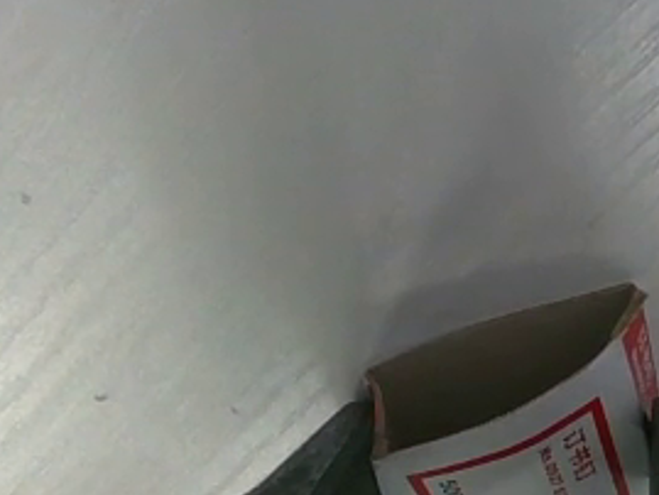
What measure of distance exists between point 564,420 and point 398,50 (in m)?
0.05

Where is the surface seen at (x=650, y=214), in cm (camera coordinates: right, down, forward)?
(4.0, -0.4, 12.7)

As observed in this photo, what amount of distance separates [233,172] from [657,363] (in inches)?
2.59

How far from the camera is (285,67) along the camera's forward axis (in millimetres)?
114

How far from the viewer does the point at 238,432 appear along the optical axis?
15.1cm

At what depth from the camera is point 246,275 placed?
0.13 meters

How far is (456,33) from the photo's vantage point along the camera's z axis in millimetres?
111

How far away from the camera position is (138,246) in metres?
0.13

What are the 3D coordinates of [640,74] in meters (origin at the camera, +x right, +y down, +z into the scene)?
(0.035, -0.019, 0.115)

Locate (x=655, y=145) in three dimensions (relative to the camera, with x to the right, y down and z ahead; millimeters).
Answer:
(38, -12, 121)

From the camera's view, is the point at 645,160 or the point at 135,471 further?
the point at 135,471

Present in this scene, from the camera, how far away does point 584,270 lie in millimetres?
133

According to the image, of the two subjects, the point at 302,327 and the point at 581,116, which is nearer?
the point at 581,116

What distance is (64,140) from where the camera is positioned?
0.393ft

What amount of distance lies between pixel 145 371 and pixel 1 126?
3.9cm

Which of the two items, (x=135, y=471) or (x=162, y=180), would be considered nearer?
(x=162, y=180)

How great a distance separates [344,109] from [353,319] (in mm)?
32

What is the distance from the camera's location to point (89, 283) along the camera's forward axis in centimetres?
13.2

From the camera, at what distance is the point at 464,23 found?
0.363 ft

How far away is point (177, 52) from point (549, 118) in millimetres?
41
